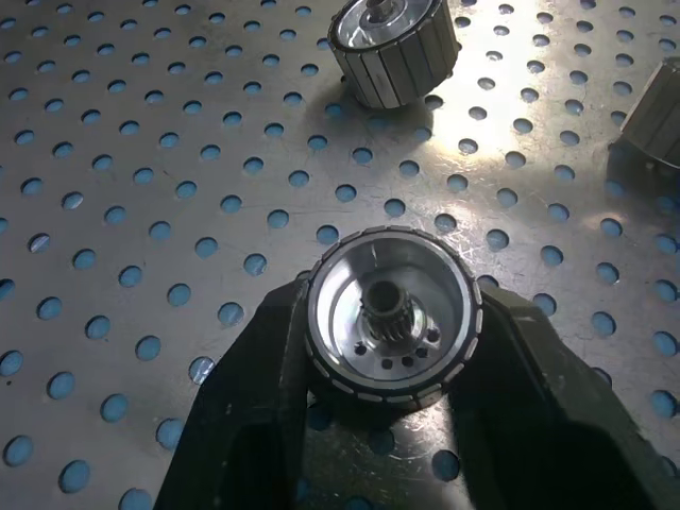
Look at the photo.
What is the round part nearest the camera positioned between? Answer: Two dark gripper fingers
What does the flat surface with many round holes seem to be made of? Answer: Shiny metal
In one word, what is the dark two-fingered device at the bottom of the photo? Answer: Gripper
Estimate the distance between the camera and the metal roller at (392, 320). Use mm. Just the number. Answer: 87
